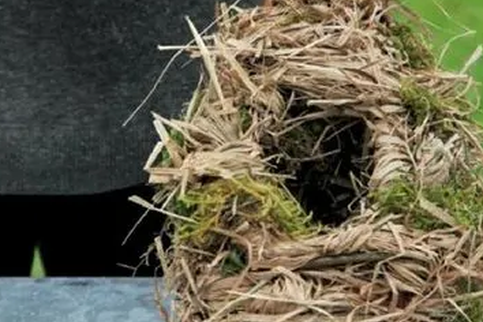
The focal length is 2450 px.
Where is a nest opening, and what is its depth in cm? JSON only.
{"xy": [325, 164], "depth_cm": 101.4}
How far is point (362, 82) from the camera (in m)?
0.968
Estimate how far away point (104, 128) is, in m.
1.171
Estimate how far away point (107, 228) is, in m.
1.218
